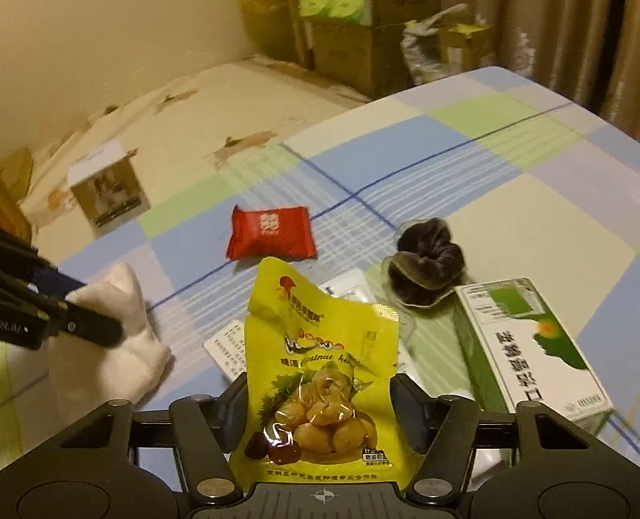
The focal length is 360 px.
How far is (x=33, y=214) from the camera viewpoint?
0.872m

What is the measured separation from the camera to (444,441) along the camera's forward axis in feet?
0.226

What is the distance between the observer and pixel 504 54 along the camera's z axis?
1235 mm

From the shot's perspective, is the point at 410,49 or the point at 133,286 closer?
the point at 133,286

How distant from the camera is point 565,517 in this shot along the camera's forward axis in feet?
0.126

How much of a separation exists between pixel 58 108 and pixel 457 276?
5.105 ft

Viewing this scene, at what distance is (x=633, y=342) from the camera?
7.50 inches

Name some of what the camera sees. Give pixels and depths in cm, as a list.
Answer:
- yellow chestnut pouch (320, 376): 13.0 cm
- green box (533, 346): 15.5 cm

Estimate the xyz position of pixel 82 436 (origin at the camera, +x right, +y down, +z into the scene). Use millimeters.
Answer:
(-55, 39, 64)

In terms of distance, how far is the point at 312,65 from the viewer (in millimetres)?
1130

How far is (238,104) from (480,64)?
728 millimetres

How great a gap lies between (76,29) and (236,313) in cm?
142.6

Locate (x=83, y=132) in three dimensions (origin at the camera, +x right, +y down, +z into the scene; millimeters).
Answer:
(-922, -524, 1179)

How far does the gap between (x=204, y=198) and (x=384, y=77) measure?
909 millimetres

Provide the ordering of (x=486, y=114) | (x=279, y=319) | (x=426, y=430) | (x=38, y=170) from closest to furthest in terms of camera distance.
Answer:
(x=426, y=430) → (x=279, y=319) → (x=486, y=114) → (x=38, y=170)

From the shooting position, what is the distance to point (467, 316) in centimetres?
18.6

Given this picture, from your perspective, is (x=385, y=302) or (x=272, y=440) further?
(x=385, y=302)

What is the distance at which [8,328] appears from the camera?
0.381 ft
